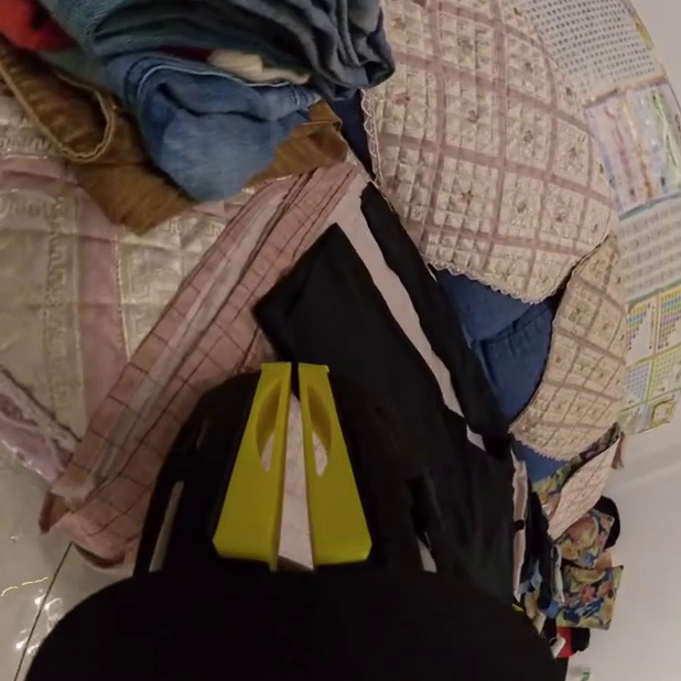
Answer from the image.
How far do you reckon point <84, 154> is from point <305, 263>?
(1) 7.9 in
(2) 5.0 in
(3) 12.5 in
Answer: 1
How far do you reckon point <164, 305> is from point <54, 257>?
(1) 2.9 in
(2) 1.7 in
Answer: 1
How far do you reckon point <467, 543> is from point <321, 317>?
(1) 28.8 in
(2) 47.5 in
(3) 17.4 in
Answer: 3
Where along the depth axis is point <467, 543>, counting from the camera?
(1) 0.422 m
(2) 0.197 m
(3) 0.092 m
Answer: 1
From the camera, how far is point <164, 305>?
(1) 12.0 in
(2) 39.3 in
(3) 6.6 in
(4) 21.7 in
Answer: 3
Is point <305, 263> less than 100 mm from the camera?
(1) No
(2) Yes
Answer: 1
